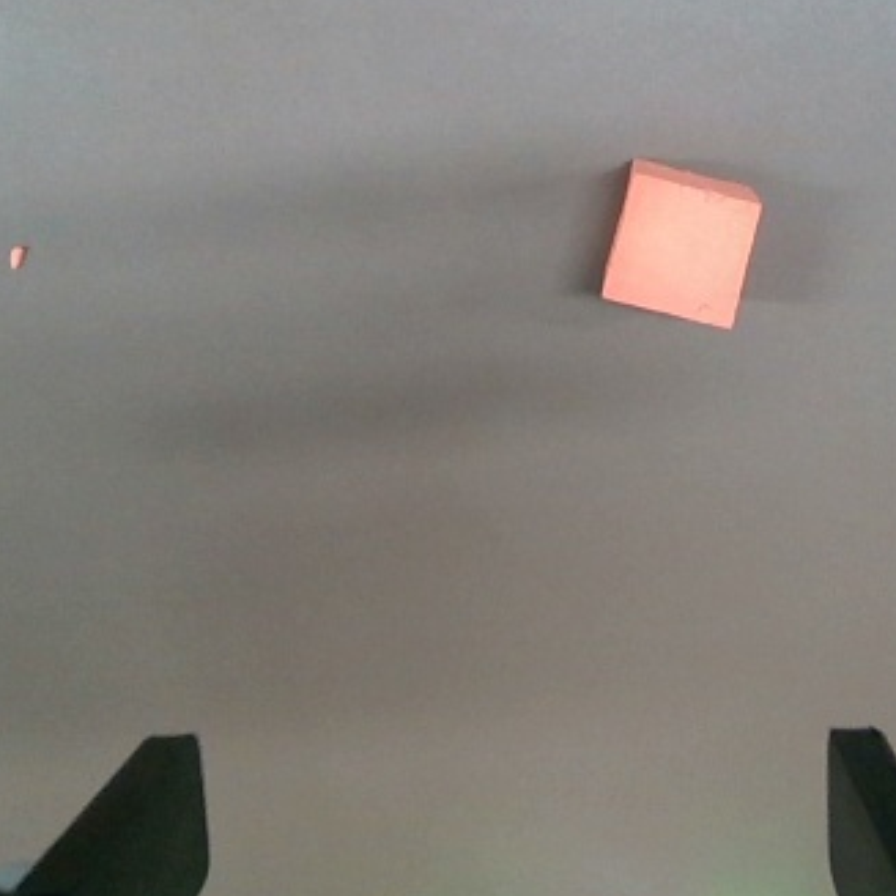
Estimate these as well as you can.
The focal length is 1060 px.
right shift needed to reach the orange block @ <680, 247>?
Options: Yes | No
Yes
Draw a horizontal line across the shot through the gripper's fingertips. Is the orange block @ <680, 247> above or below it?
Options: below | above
above
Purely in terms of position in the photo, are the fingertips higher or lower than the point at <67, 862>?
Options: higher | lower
higher
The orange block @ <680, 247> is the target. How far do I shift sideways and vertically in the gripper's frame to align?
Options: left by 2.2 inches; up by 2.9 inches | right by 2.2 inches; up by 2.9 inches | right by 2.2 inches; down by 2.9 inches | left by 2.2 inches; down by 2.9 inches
right by 2.2 inches; up by 2.9 inches
